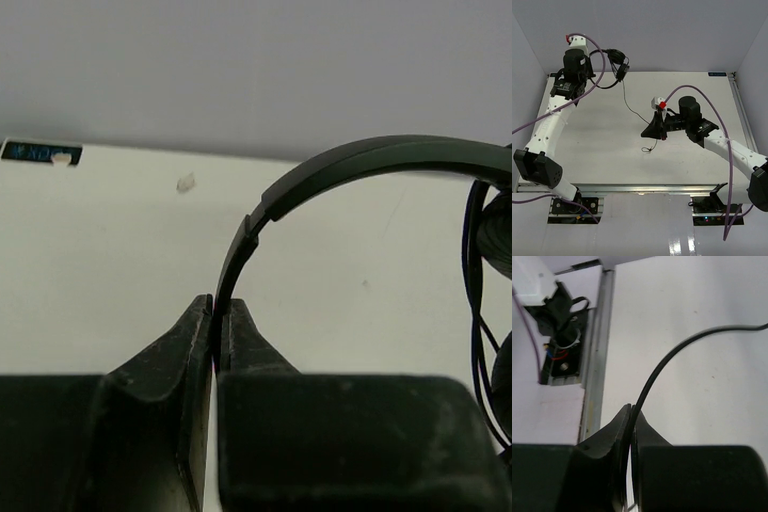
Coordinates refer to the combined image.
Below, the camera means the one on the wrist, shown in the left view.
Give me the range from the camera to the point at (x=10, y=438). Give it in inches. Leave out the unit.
1.2

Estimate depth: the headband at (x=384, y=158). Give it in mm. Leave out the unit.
108

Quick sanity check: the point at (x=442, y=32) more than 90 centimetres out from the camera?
no

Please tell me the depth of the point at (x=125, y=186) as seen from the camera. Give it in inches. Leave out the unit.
21.5

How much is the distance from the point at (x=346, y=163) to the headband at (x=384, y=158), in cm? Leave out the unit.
1.0

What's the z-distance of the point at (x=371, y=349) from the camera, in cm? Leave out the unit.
48.2

